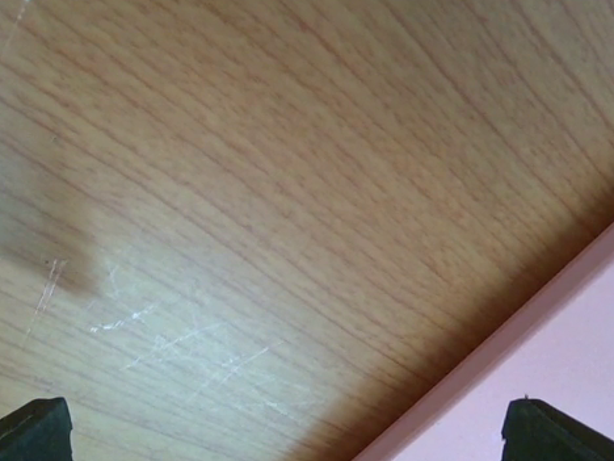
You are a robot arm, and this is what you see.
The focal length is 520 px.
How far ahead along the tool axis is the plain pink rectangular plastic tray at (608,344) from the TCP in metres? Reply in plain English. The forward distance from the fingertips along the approach axis to the plain pink rectangular plastic tray is 0.060 meters.
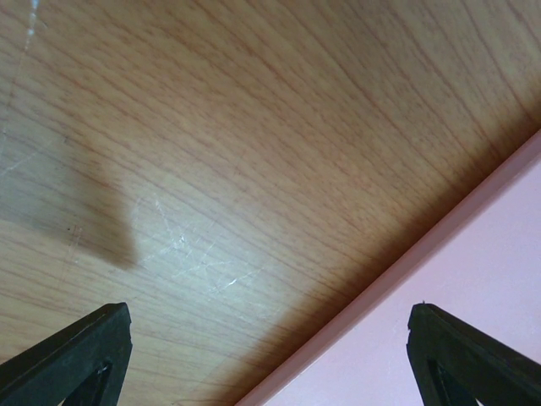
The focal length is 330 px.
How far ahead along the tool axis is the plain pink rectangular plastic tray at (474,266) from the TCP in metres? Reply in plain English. The forward distance from the fingertips along the approach axis to the plain pink rectangular plastic tray is 0.053 meters.
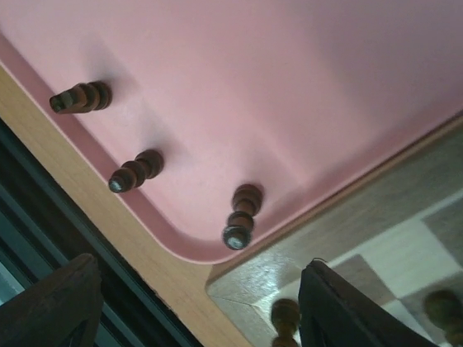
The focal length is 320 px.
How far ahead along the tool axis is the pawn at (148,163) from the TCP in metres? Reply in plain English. The forward distance from the fingertips along the approach axis to the pawn at (148,163) is 0.089 meters.
